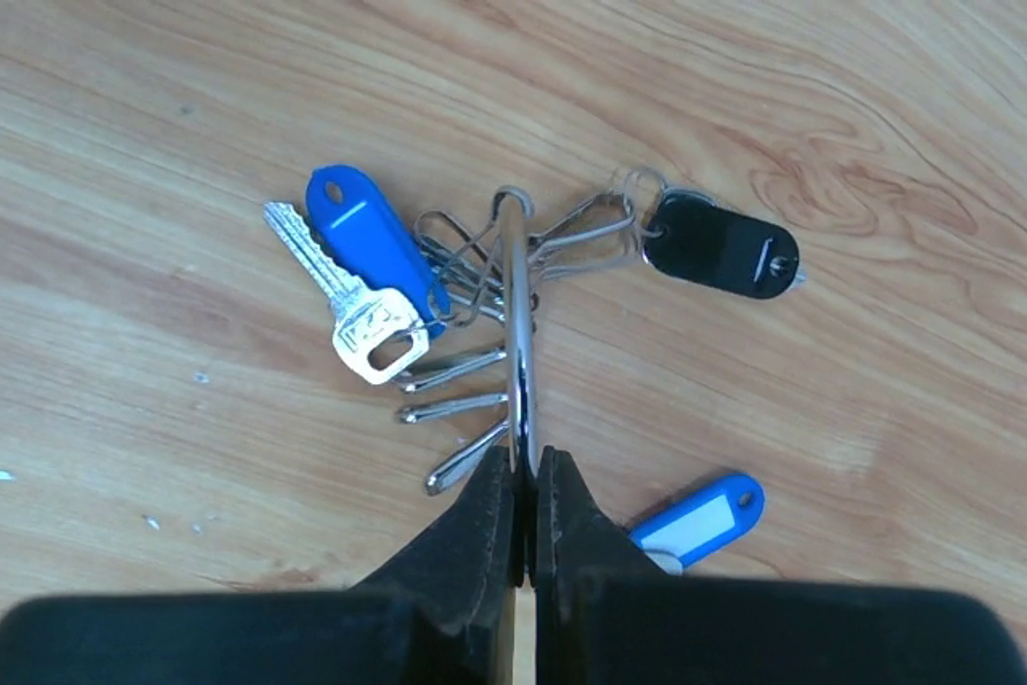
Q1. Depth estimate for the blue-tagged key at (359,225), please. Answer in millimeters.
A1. 165 millimeters.

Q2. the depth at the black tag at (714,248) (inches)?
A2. 7.7 inches.

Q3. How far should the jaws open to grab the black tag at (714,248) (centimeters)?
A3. 2.1 centimeters.

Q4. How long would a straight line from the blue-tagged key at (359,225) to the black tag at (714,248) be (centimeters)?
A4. 9.8 centimeters.

